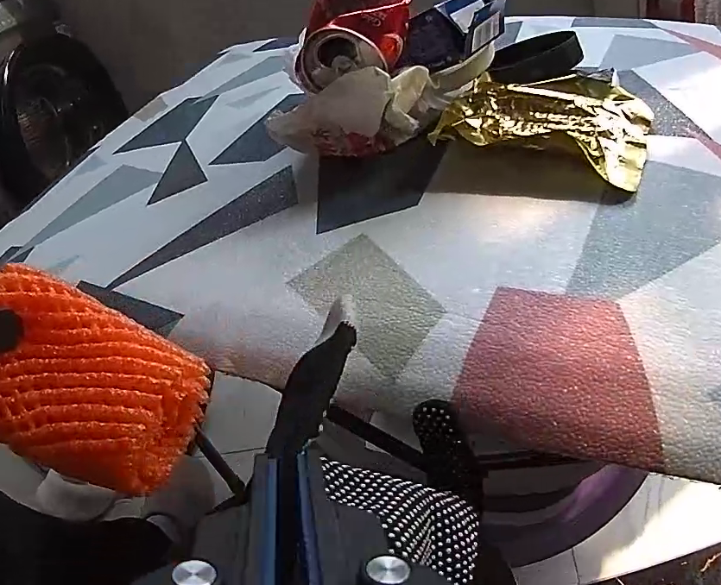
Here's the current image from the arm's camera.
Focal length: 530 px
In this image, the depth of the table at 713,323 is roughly 18.1 cm.
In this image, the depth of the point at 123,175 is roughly 47.5 cm.
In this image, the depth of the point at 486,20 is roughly 31.3 cm.
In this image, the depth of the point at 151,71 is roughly 123.9 cm.
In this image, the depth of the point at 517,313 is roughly 21.3 cm.
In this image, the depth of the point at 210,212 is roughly 35.5 cm.
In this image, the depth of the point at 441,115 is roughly 32.3 cm.
